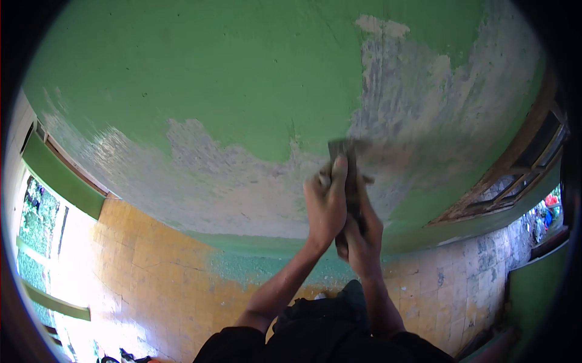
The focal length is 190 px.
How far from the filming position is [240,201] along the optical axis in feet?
1.533

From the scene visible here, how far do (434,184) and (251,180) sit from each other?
41.3cm

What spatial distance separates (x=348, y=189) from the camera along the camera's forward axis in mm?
272

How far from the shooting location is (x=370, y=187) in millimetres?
367

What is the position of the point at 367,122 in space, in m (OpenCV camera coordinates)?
(0.098, -0.078, 0.217)

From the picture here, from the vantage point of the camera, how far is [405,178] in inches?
12.65

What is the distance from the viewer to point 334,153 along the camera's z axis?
0.841 ft

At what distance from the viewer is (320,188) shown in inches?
9.94

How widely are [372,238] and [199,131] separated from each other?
0.300 metres

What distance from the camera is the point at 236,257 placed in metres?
1.563

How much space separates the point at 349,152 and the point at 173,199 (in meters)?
0.530

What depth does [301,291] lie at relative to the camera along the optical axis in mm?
1322

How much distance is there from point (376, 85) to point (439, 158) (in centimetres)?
19.8

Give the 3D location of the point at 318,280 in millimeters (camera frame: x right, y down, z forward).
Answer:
(223, 803, 1366)

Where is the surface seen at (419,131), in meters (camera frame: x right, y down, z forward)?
(0.184, -0.075, 0.214)

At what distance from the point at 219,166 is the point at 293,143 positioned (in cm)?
15.2

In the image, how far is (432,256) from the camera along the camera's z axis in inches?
48.94
